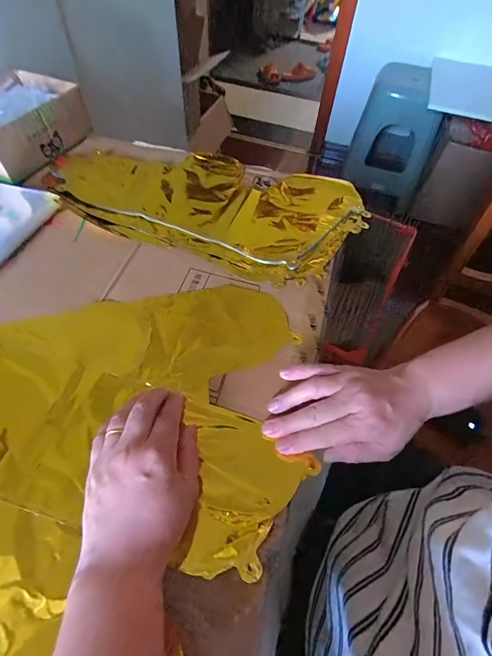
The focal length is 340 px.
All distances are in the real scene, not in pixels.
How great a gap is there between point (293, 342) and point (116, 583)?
25.0 centimetres

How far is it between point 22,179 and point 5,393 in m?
0.35

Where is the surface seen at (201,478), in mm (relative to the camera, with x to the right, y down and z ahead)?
(-37, 126, 288)

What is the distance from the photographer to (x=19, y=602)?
0.776 feet

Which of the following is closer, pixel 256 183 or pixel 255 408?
pixel 255 408

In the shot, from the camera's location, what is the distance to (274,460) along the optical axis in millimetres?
302

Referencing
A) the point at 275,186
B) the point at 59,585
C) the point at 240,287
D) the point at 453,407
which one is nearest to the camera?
the point at 59,585

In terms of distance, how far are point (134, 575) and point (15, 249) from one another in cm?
39.4

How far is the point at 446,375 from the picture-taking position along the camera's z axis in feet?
1.05

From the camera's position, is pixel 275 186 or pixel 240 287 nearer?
pixel 240 287

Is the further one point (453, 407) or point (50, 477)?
point (453, 407)

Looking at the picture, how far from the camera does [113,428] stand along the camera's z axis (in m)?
0.27

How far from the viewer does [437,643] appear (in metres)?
0.20

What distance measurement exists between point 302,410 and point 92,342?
8.71 inches

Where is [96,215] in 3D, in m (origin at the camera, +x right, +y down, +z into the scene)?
(-0.200, -0.151, 0.459)

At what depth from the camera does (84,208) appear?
0.46 metres

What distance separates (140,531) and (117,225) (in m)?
0.36

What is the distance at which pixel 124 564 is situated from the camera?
0.708 feet

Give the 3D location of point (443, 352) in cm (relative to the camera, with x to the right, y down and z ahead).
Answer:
(19.6, 2.4, 33.9)

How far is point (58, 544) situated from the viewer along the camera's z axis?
0.26m

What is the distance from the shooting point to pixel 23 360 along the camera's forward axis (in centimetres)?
34.1

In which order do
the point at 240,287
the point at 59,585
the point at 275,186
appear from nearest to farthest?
the point at 59,585, the point at 240,287, the point at 275,186

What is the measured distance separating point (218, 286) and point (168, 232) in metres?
0.11
